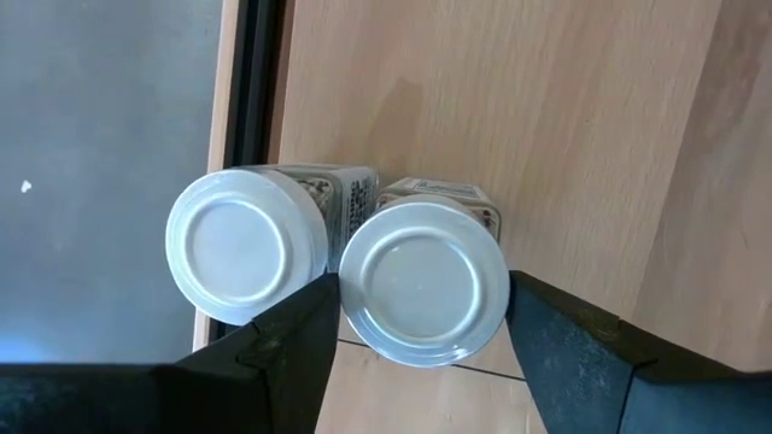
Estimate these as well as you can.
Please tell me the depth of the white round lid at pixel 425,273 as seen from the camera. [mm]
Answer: The estimated depth of the white round lid at pixel 425,273 from the camera is 103 millimetres.
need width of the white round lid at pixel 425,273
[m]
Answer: The real width of the white round lid at pixel 425,273 is roughly 0.045 metres.
